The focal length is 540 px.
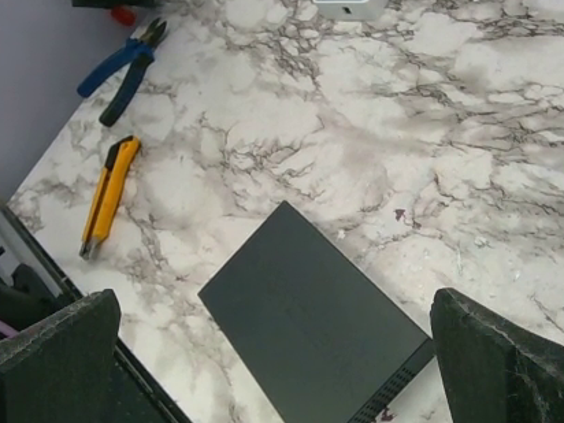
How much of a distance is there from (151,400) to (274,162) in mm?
221

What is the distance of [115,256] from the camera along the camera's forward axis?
53.1 centimetres

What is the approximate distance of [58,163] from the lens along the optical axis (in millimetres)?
684

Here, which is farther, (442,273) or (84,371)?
(442,273)

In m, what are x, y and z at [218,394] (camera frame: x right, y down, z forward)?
(-0.047, 0.134, 0.388)

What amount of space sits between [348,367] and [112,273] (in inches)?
11.41

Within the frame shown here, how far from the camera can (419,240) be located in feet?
1.174

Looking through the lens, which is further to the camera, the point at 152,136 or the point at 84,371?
the point at 152,136

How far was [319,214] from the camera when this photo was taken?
0.415 meters

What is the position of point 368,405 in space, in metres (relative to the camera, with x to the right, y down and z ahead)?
(0.050, 0.112, 0.304)

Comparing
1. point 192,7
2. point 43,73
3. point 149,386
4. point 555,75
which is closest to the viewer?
point 555,75

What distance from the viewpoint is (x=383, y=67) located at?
45.1cm

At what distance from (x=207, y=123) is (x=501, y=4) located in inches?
11.35

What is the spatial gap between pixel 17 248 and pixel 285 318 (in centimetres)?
42.3

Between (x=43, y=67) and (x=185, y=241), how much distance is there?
1.309ft

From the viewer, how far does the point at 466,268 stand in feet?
1.086

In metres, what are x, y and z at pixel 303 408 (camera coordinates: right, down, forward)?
(0.013, 0.120, 0.322)

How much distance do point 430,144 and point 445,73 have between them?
2.54 inches

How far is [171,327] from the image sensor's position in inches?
17.52

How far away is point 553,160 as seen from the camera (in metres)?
0.333

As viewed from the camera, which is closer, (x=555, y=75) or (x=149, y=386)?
(x=555, y=75)

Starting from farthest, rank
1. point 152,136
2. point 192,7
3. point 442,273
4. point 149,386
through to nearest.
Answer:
point 192,7
point 152,136
point 149,386
point 442,273

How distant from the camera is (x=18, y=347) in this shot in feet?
0.339
